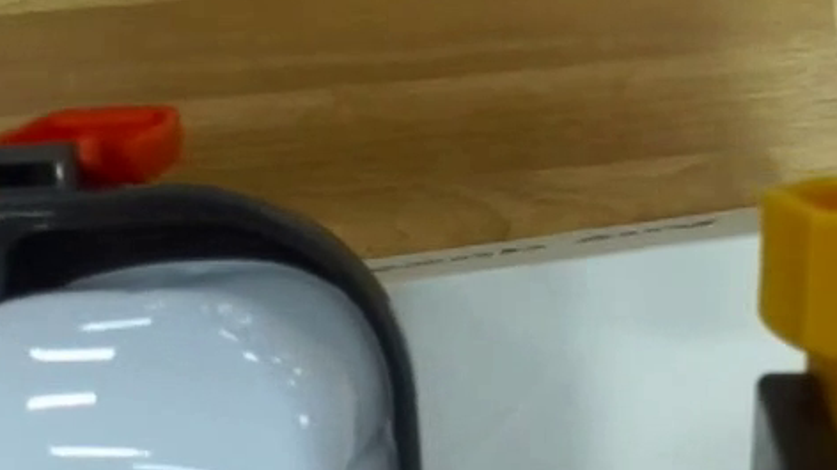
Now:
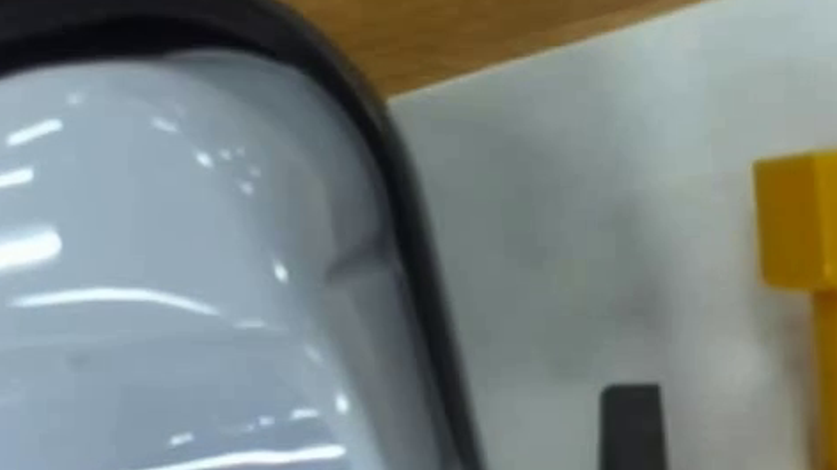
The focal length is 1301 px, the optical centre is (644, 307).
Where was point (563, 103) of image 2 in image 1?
[531, 310]
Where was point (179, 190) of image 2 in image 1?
[251, 389]
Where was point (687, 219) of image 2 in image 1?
[612, 411]
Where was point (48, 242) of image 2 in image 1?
[148, 410]
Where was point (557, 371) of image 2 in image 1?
out of view
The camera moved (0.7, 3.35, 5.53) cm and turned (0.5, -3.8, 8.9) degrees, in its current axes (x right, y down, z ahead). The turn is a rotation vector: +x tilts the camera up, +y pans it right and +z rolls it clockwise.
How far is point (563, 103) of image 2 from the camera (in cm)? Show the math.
Same point in image 1: (531, 310)
Lens distortion: small
Corrected for the turn = (531, 310) rotated by (-0.5, 3.8, -8.9) degrees = (620, 332)
Parallax in y = 332 - 103 = 229 px
Pixels from centre = 332 - 307 = 25 px
Depth = (focal length · move down - pixels from centre · move ahead) / parallax = (1301 · 3.35 - 25 · 5.53) / 229 = (4358.35 - 138.25) / 229 = 4220.1 / 229 = 18.4 cm
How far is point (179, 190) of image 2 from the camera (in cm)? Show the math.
Same point in image 1: (251, 389)
Lens distortion: small
Corrected for the turn = (251, 389) rotated by (-0.5, 3.8, -8.9) degrees = (361, 451)
Parallax in y = 451 - 190 = 261 px
Pixels from centre = 451 - 307 = 144 px
Depth = (focal length · move down - pixels from centre · move ahead) / parallax = (1301 · 3.35 - 144 · 5.53) / 261 = (4358.35 - 796.32) / 261 = 3562.03 / 261 = 13.6 cm
